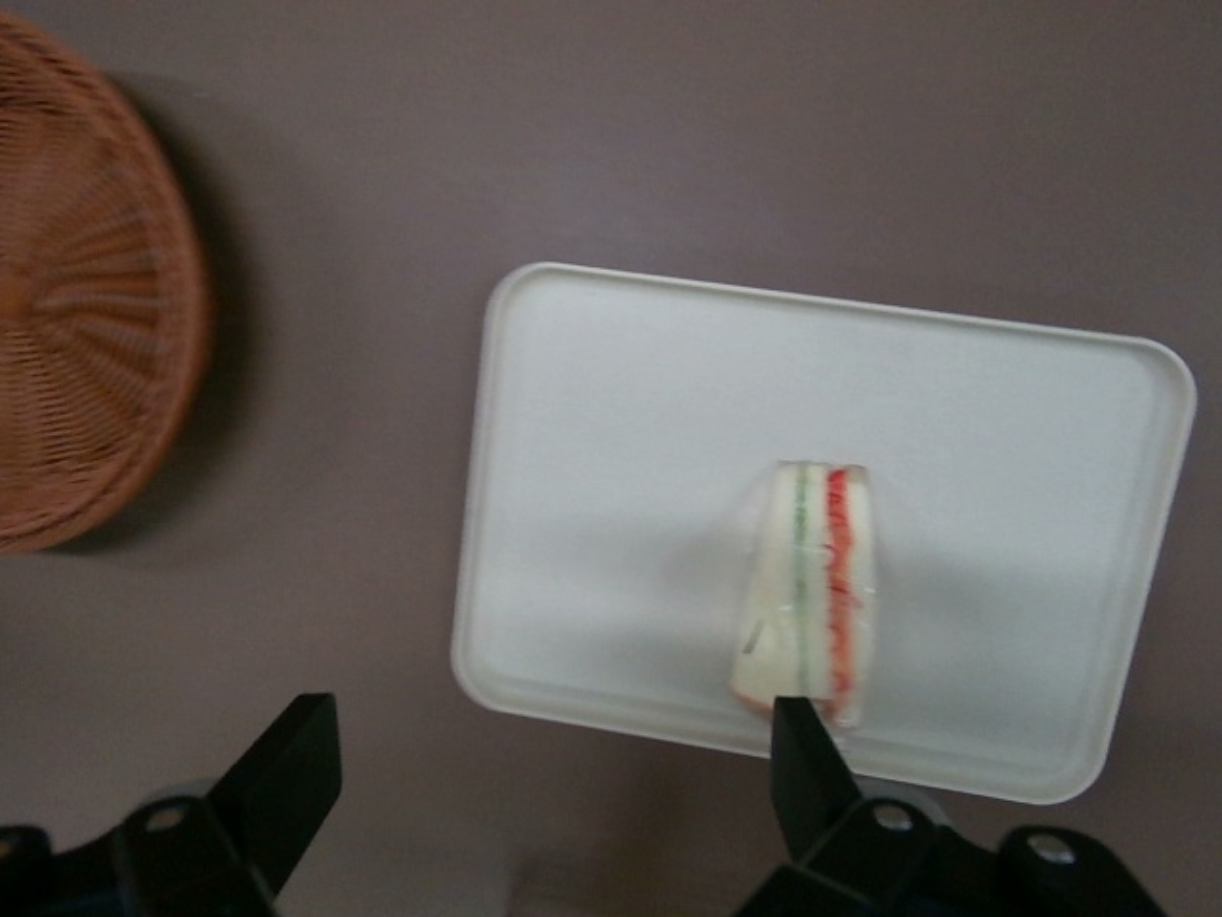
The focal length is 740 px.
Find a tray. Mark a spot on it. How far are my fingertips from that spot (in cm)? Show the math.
Where the fingertips would meet: at (561, 705), depth ≈ 16.3 cm
Tray: at (613, 478), depth ≈ 43.0 cm
Ahead = object depth - fingertip depth = 43.0 - 16.3 = 26.7 cm
Right of the fingertips ≈ 1.1 cm
Down from the fingertips ≈ -4.7 cm
Distance = sqrt(ahead^2 + right^2 + down^2) = sqrt(26.7^2 + 1.1^2 + (-4.7)^2) = 27.1 cm
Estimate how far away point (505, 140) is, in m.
0.412
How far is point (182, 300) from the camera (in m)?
0.384
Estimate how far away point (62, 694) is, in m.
0.491
